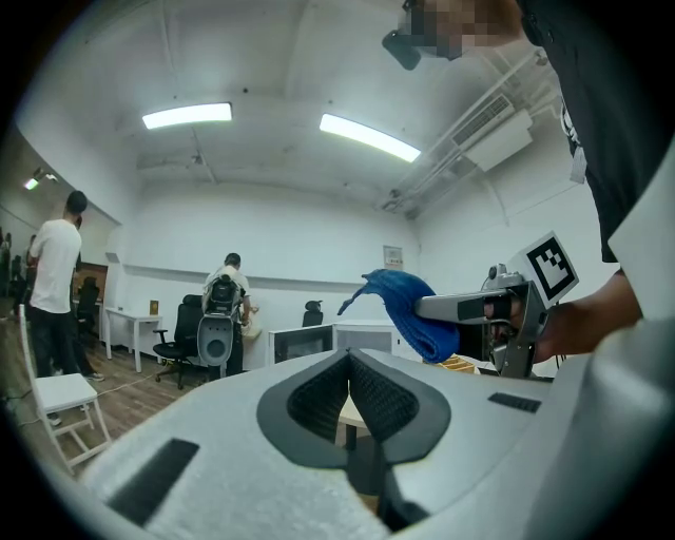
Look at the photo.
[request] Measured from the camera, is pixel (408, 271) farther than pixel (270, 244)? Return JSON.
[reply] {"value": true}
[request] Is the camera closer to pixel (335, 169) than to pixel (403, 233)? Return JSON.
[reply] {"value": true}
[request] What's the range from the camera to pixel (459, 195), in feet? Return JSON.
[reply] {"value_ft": 7.4}
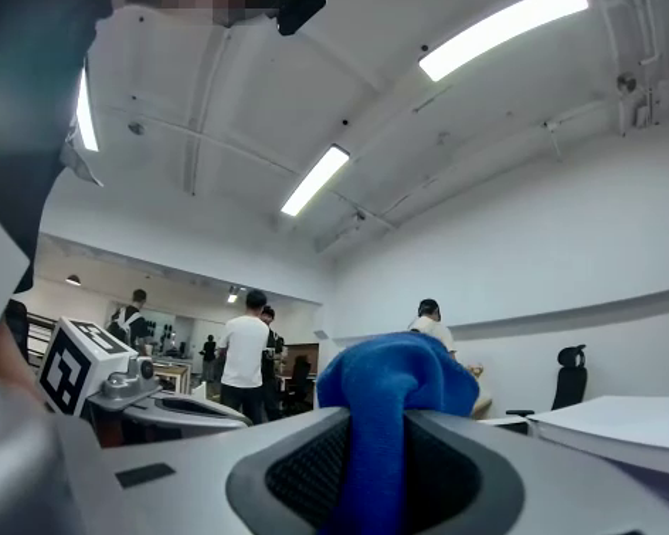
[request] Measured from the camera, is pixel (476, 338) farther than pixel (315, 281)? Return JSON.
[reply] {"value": false}
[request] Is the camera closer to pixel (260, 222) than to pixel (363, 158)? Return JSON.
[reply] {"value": false}
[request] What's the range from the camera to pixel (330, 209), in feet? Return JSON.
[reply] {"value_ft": 11.1}
